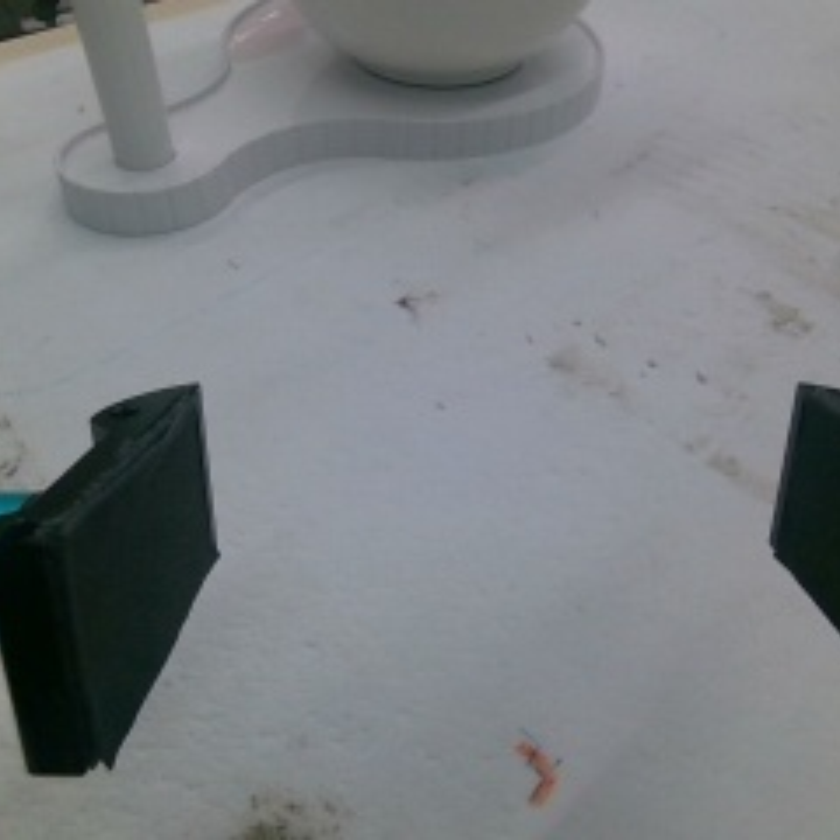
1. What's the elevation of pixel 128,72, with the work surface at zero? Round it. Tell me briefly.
Its height is 2 inches.
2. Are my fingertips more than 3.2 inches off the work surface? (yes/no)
no
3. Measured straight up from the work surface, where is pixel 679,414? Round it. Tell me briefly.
It's 0 inches up.
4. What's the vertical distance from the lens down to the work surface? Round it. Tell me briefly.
The camera is at 6 inches.
